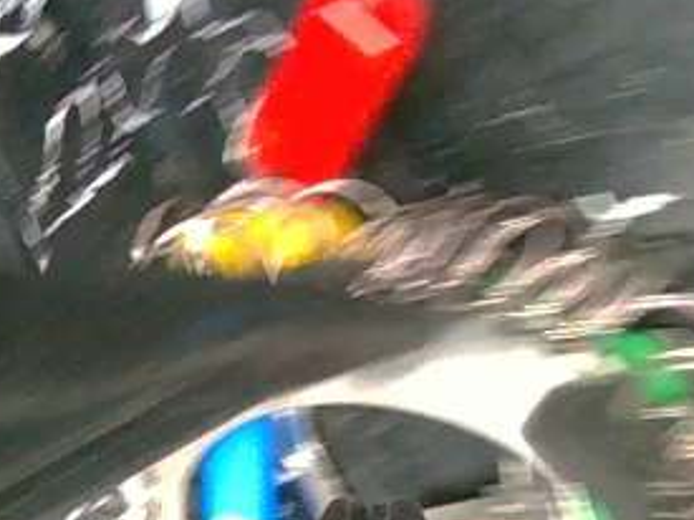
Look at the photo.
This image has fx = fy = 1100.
> distance camera pixel [147, 248]
Measure in meters. No need to be exact. Leave out the unit.
0.25
> Pixel [288, 109] — depth in meters? No need to be exact. Leave out the unit.
0.21
> Checking: how far is pixel [382, 165] from my camera right now in meters? No need to be exact. Leave out the unit.
0.20
